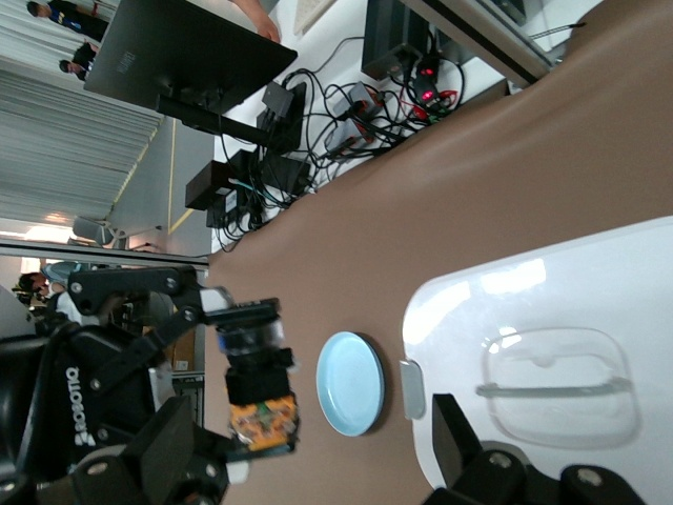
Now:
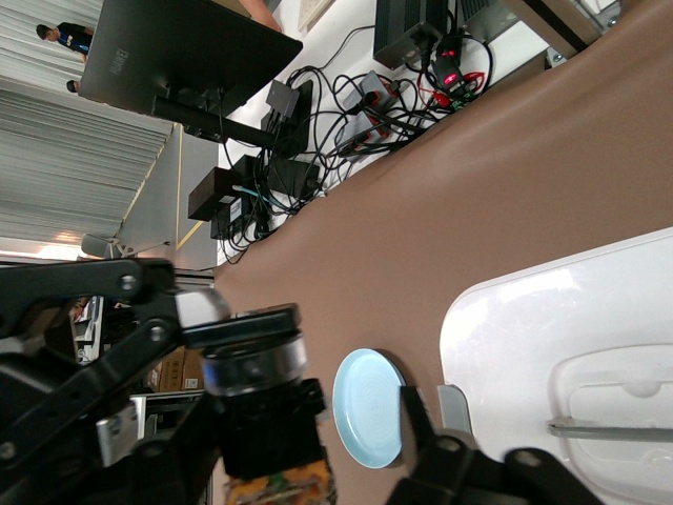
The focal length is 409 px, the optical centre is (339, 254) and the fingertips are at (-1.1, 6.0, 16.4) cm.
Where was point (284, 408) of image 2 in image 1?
[268, 364]
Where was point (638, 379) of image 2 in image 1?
[542, 354]
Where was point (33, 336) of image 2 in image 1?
[103, 314]
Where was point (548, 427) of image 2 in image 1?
[477, 390]
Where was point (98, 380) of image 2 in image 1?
[152, 343]
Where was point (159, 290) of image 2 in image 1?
[189, 287]
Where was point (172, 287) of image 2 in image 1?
[196, 285]
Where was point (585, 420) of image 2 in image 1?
[505, 385]
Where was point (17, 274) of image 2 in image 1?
[100, 275]
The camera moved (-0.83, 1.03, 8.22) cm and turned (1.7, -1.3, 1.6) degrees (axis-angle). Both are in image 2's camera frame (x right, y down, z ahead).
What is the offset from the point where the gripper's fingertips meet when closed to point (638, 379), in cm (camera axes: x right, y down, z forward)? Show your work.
In image 1: (542, 354)
Lens distortion: small
Without the rotation = (542, 354) rotated by (-1.7, 1.3, -1.6) degrees = (558, 362)
Parallax in x = 558 − 638 = -80 px
Pixels from centre = 558 − 339 = 219 px
Depth = (focal length × move right − pixels from centre × move ahead) / parallax = (409 × (-0.83) − 219 × 8.22) / (-80) = (-339.47 − 1800.18) / (-80) = -2139.65 / (-80) = 26.7 cm
Right of the camera ≈ 19.8 cm
Down from the camera ≈ 8.3 cm
Offset = (right, down, depth) − fingertips = (19.8, 8.3, 26.7) − (-1.1, 6.0, 16.4) = (20.9, 2.3, 10.3) cm
Between the fingers? no
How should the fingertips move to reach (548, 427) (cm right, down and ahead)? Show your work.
In image 1: (477, 390)
Lens distortion: small
Without the rotation = (477, 390) rotated by (-1.7, 1.3, -1.6) degrees = (493, 401)
Parallax in x = 493 − 548 = -55 px
Pixels from centre = 493 − 339 = 154 px
Depth = (focal length × move right − pixels from centre × move ahead) / parallax = (409 × (-0.83) − 154 × 8.22) / (-55) = (-339.47 − 1265.88) / (-55) = -1605.35 / (-55) = 29.2 cm
Right of the camera ≈ 15.1 cm
Down from the camera ≈ 12.6 cm
Offset = (right, down, depth) − fingertips = (15.1, 12.6, 29.2) − (-1.1, 6.0, 16.4) = (16.2, 6.6, 12.8) cm
Between the fingers? no
